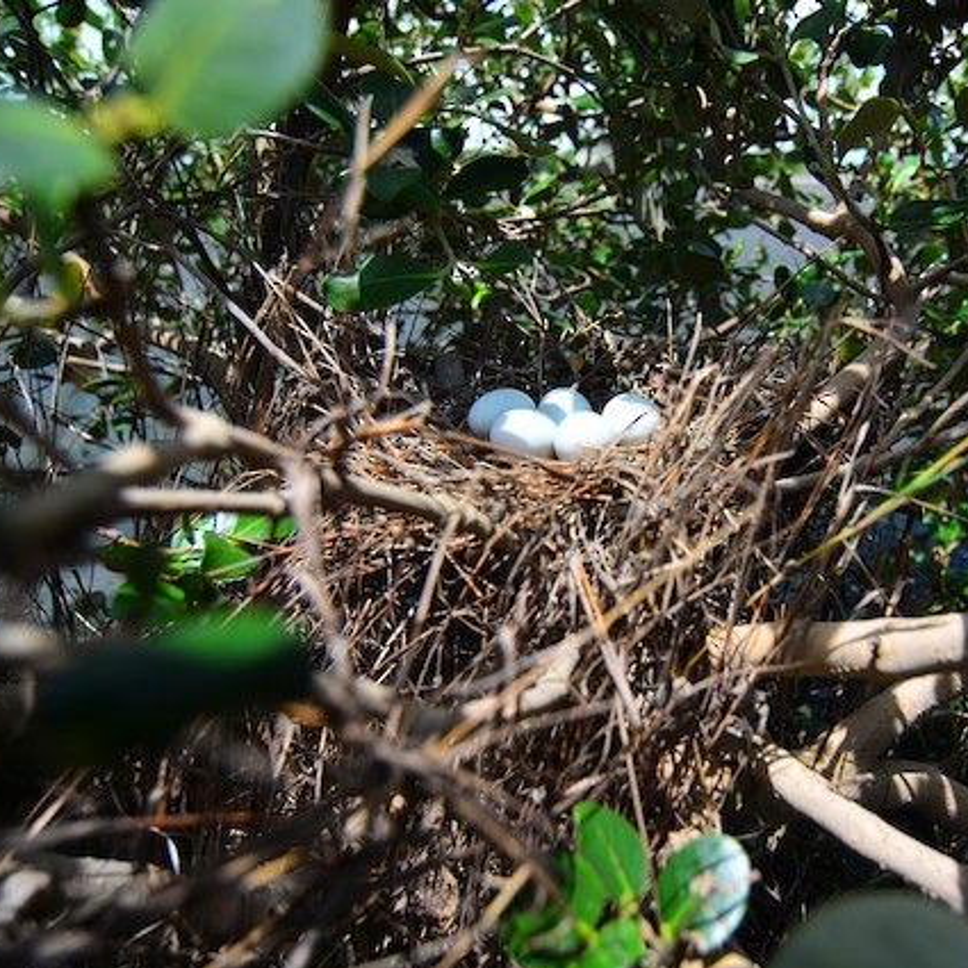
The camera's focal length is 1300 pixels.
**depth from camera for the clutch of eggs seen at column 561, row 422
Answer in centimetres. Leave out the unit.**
78.7

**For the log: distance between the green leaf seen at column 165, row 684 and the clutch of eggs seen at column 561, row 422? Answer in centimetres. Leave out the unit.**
45.6

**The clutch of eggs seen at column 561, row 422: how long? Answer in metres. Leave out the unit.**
0.111

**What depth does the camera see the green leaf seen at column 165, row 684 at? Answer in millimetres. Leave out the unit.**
345

